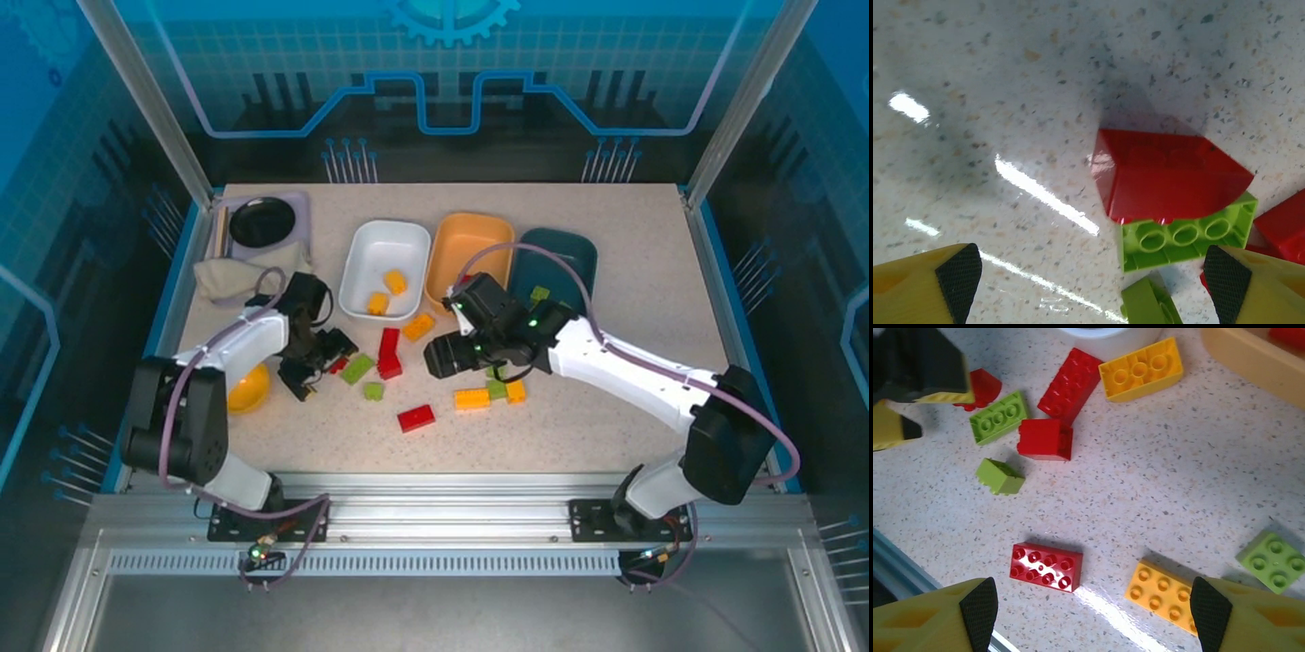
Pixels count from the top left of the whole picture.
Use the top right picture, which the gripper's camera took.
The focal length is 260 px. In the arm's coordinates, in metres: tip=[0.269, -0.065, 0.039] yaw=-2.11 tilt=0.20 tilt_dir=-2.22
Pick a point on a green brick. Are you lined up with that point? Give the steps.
Green brick: at (1187, 233)
Going straight down, the gripper lands at: (1079, 206)
Offset right in the picture ≈ 0.051 m
Offset up in the picture ≈ -0.016 m
Picture right, in the arm's axes = (cos(yaw), sin(yaw)) = (cos(-2.11), sin(-2.11)) = (-0.513, -0.858)
Picture up, in the arm's axes = (-sin(yaw), cos(yaw)) = (0.858, -0.513)
Move = offset right · picture right + offset up · picture up = 0.051 · (-0.513, -0.858) + (-0.016) · (0.858, -0.513) = (-0.040, -0.036) m
Goal = tip + move = (0.269, -0.065) + (-0.040, -0.036) = (0.229, -0.101) m
Length of the move = √((-0.040)² + (-0.036)²) = 0.054 m
Lined up (within 0.02 m)? 0.054 ≥ 0.02, so no
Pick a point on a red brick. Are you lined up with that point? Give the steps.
Red brick: at (1170, 175)
Going straight down, the gripper lands at: (1079, 206)
Offset right in the picture ≈ 0.025 m
Offset up in the picture ≈ 0.031 m
Picture right, in the arm's axes = (cos(yaw), sin(yaw)) = (cos(-2.11), sin(-2.11)) = (-0.513, -0.858)
Picture up, in the arm's axes = (-sin(yaw), cos(yaw)) = (0.858, -0.513)
Move = offset right · picture right + offset up · picture up = 0.025 · (-0.513, -0.858) + 0.031 · (0.858, -0.513) = (0.014, -0.037) m
Goal = tip + move = (0.269, -0.065) + (0.014, -0.037) = (0.283, -0.102) m
Length of the move = √(0.014² + (-0.037)²) = 0.040 m
Lined up (within 0.02 m)? 0.040 ≥ 0.02, so no
